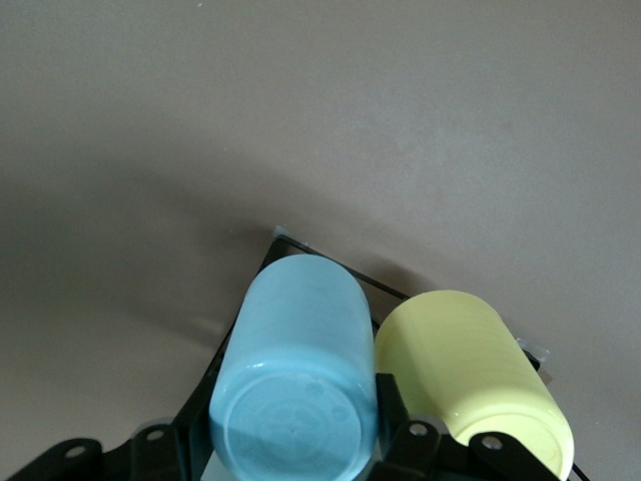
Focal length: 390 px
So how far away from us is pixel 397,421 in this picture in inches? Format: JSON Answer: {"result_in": 4.8}
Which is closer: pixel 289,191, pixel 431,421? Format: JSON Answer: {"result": "pixel 431,421"}
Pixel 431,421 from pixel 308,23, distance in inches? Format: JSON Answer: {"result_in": 9.8}
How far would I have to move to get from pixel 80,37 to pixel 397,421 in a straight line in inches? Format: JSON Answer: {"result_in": 11.9}
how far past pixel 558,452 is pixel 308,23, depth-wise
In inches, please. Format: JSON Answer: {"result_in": 4.5}
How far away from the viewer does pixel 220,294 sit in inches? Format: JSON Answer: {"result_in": 11.7}
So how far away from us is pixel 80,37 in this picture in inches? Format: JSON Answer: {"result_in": 10.1}
